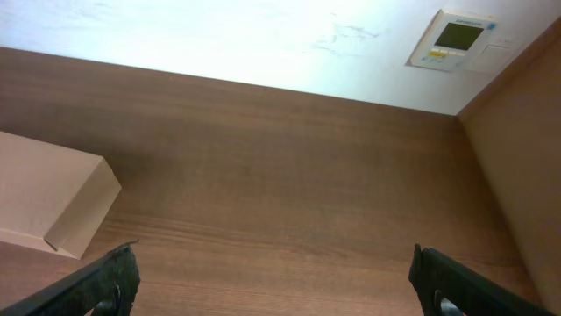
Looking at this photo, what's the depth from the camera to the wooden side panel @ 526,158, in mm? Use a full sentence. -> From the lens, the wooden side panel @ 526,158 is about 595 millimeters away.
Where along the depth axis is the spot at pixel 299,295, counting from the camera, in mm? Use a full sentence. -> The spot at pixel 299,295 has a depth from the camera of 461 millimeters.
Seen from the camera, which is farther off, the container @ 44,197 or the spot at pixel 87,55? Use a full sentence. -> Depth comparison of the container @ 44,197 and the spot at pixel 87,55: the farther is the spot at pixel 87,55.
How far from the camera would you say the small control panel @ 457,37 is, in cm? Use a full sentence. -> Along the camera's viewing axis, the small control panel @ 457,37 is 60.4 centimeters out.
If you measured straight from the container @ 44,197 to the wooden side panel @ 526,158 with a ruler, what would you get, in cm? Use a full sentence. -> The real-world distance between the container @ 44,197 and the wooden side panel @ 526,158 is approximately 86.8 centimeters.
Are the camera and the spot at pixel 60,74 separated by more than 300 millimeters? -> Yes
